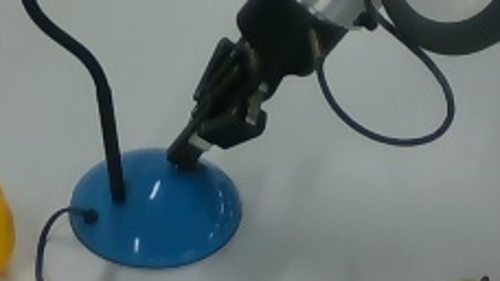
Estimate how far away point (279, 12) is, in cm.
98.1
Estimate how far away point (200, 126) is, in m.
1.045
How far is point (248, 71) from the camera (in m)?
1.012
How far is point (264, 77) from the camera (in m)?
0.996
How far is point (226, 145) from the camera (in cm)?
102.8
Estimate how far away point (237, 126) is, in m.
0.993
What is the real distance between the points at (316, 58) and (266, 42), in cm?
4.1
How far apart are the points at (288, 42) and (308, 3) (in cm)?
3.2
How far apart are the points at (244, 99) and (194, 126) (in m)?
0.054
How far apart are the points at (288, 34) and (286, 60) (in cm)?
2.1
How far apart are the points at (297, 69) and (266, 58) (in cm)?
2.5
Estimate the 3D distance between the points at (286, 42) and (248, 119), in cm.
6.3
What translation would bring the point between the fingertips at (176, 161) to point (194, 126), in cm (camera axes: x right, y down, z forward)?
1.3, -2.9, -2.9
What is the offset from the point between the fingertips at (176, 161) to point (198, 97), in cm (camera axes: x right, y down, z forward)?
1.7, -5.1, -0.5
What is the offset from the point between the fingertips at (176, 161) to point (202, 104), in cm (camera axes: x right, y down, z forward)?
2.0, -4.6, -2.1
